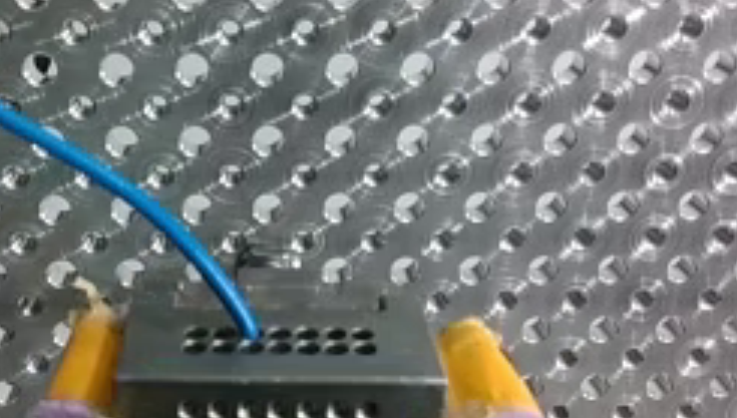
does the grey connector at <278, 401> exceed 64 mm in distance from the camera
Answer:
Yes
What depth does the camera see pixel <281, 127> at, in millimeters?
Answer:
About 246 mm
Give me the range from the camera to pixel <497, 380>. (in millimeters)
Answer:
About 116 mm
